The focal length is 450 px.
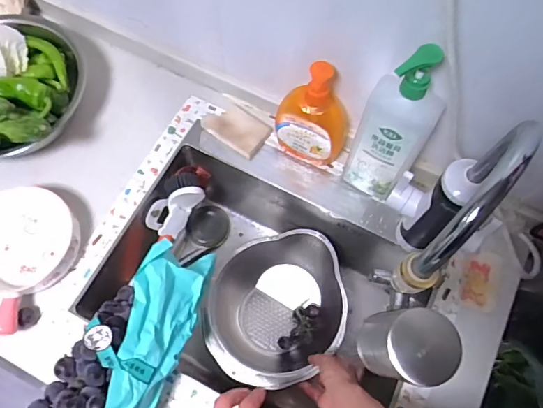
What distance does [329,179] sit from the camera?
29.39 inches

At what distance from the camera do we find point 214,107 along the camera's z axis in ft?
2.48

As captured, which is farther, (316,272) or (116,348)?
(316,272)

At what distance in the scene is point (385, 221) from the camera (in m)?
0.69

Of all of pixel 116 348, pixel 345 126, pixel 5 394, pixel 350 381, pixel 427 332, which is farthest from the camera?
pixel 5 394

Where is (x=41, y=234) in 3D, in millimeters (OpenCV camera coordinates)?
(-342, 45, 674)

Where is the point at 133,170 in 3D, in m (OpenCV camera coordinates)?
(-0.218, -0.053, 0.719)

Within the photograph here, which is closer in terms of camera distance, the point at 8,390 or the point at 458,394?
the point at 458,394

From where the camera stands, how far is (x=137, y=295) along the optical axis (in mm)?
547

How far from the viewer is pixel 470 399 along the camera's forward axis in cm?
59.3

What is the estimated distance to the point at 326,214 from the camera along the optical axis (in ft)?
2.42

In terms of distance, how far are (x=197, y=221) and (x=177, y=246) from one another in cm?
6.3

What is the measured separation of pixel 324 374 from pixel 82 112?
56.2 cm

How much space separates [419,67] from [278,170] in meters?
0.31

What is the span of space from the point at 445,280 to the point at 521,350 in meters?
0.18

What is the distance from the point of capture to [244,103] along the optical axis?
0.76 m

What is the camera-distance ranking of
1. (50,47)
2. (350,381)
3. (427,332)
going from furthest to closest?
(50,47), (350,381), (427,332)

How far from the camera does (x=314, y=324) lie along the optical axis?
31.18 inches

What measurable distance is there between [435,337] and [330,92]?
369 millimetres

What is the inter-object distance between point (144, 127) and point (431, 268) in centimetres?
54.8

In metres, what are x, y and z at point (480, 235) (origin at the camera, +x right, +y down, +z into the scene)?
(0.258, 0.039, 0.560)

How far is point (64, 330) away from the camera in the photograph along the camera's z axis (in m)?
0.64
